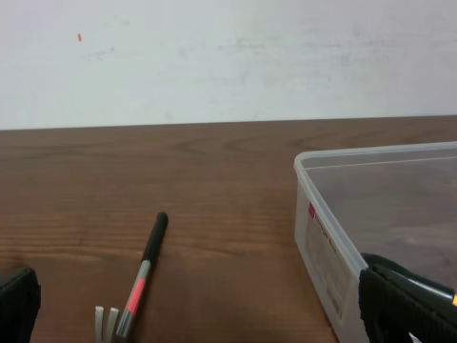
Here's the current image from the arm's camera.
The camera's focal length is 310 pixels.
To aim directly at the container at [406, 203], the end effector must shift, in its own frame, down.
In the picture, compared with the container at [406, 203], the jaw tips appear lower.
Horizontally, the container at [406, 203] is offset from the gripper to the right.
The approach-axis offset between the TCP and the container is 0.236 metres.
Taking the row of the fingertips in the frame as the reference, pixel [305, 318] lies below it.
